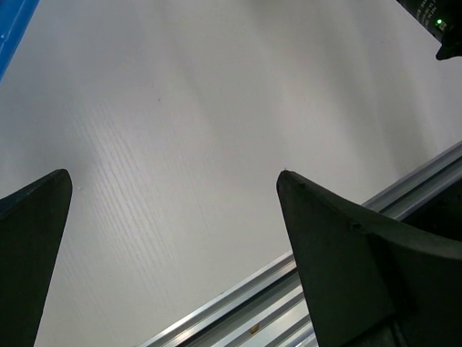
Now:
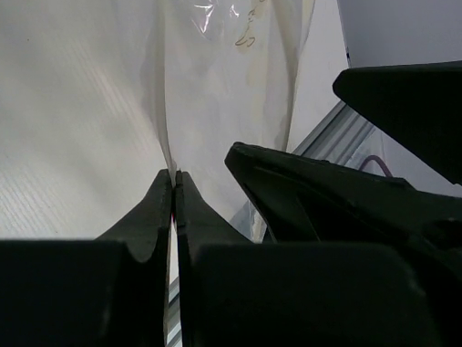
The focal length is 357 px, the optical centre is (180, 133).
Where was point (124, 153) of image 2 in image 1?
[291, 113]
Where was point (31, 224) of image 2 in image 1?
[229, 142]
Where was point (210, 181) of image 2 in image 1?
[354, 157]
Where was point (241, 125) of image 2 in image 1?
[384, 118]
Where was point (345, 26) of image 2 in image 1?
out of view
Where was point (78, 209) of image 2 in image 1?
[258, 143]
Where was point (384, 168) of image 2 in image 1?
out of view
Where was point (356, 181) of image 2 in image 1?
on the gripper
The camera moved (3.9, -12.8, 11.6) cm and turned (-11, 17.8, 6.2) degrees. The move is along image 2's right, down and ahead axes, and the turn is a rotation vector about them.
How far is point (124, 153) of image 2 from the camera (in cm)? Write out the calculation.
In image 1: (291, 113)
Lens distortion: small
Corrected for the turn = (291, 113) rotated by (11, -17.8, -6.2) degrees = (172, 39)
Parallax in y = 39 - 153 = -114 px
Pixels from centre = 39 - 133 = -94 px
Depth = (focal length * move down - pixels from centre * move ahead) / parallax = (357 * (-12.8) - (-94) * 11.6) / (-114) = (-4569.6 - (-1090.4)) / (-114) = -3479.2 / (-114) = 30.5 cm
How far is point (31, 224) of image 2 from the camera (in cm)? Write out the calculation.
In image 1: (229, 142)
Lens distortion: small
Corrected for the turn = (229, 142) rotated by (11, -17.8, -6.2) degrees = (114, 73)
Parallax in y = 73 - 224 = -151 px
Pixels from centre = 73 - 133 = -60 px
Depth = (focal length * move down - pixels from centre * move ahead) / parallax = (357 * (-12.8) - (-60) * 11.6) / (-151) = (-4569.6 - (-696)) / (-151) = -3873.6 / (-151) = 25.7 cm
